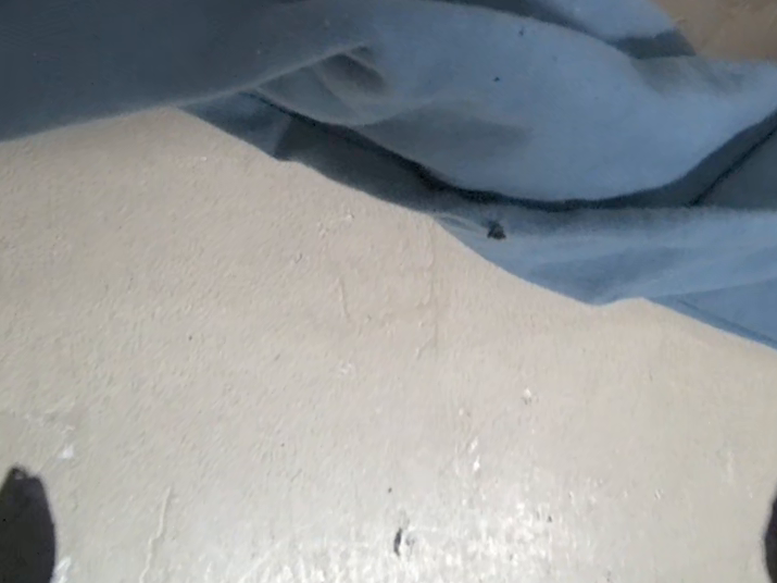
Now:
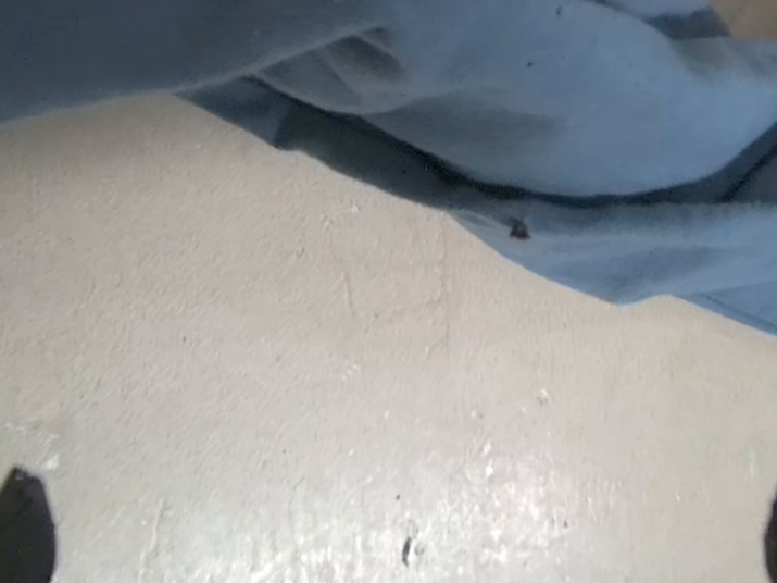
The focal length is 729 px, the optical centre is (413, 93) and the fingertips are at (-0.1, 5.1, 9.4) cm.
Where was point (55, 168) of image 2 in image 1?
[73, 178]
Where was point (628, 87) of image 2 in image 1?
[589, 100]
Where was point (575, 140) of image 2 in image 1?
[542, 148]
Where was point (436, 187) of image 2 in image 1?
[420, 193]
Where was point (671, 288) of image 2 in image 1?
[643, 290]
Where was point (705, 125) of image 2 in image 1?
[665, 136]
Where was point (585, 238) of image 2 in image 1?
[557, 239]
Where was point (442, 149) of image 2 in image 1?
[424, 157]
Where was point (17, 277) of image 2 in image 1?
[38, 279]
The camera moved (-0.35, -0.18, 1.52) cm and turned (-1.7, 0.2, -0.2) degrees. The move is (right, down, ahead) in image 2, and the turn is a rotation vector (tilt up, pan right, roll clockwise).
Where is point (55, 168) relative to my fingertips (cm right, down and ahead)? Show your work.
Match in image 1: (73, 178)
Lens distortion: small
Without the rotation = (73, 178) rotated by (1.7, -0.2, 0.2) degrees = (71, 155)
Shift in x = 71 − 55 = 16 px
Pixels from centre = 71 − 413 = -342 px
Depth = (focal length × move right − pixels from centre × move ahead) ÷ shift = (729 × (-0.35) − (-342) × 1.52) ÷ 16 = (-255.15 − (-519.84)) ÷ 16 = 264.69 ÷ 16 = 16.5 cm
Right of the camera = (x − centre x) × depth ÷ focal length = (55 − 413) × 16.5 ÷ 729 = -8.1 cm
Down from the camera = (y − centre y) × depth ÷ focal length = (168 − 93) × 16.5 ÷ 729 = 1.7 cm
Offset = (right, down, depth) − fingertips = (-8.1, 1.7, 16.5) − (-0.1, 5.1, 9.4) = (-8.0, -3.4, 7.1) cm
If I closed now, would that point be between the fingertips? no
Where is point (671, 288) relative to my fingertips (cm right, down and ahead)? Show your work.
Match in image 1: (643, 290)
Lens distortion: small
Without the rotation = (643, 290) rotated by (1.7, -0.2, 0.2) degrees = (638, 268)
Shift in x = 638 − 671 = -33 px
Pixels from centre = 638 − 413 = 225 px
Depth = (focal length × move right − pixels from centre × move ahead) ÷ shift = (729 × (-0.35) − 225 × 1.52) ÷ (-33) = (-255.15 − 342) ÷ (-33) = -597.15 ÷ (-33) = 18.1 cm
Right of the camera ≈ 6.4 cm
Down from the camera ≈ 4.5 cm
Offset = (right, down, depth) − fingertips = (6.4, 4.5, 18.1) − (-0.1, 5.1, 9.4) = (6.5, -0.6, 8.7) cm
If I closed now, would that point be between the fingertips? no
